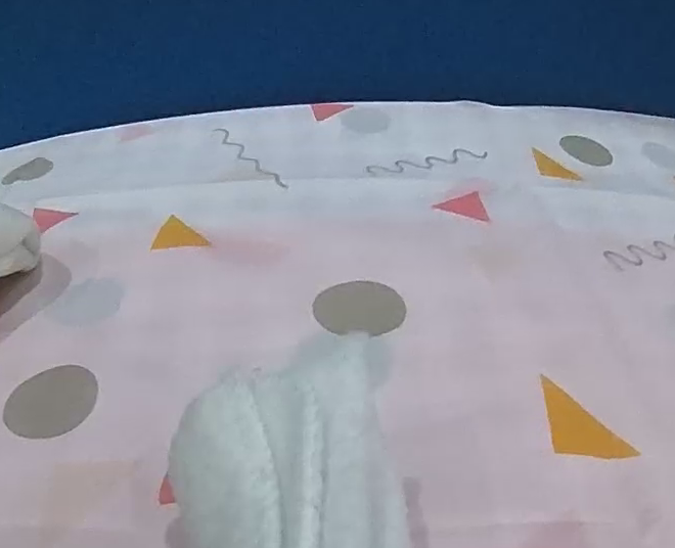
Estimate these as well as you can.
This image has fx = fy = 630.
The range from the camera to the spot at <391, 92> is 15.2 inches.
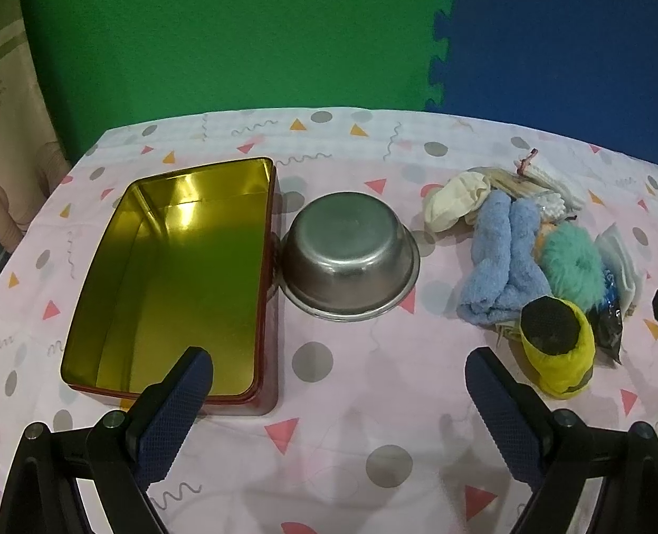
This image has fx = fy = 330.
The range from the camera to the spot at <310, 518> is 6.7 inches.
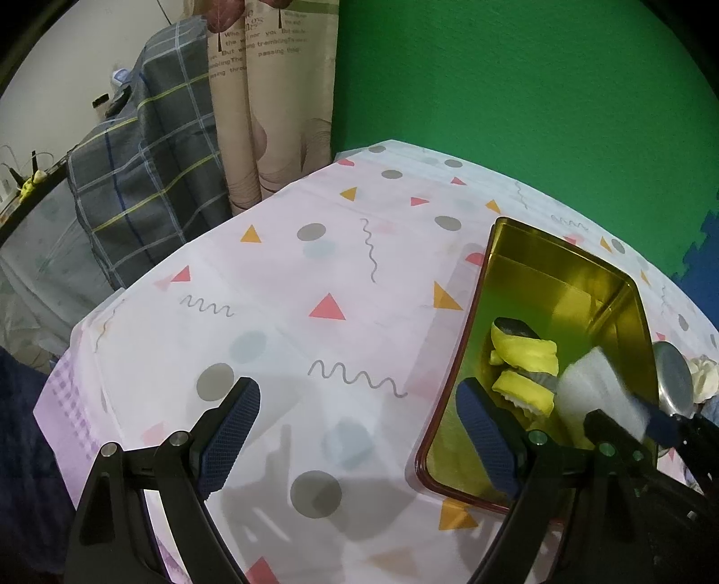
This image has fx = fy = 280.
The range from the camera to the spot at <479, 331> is 8.1 inches.
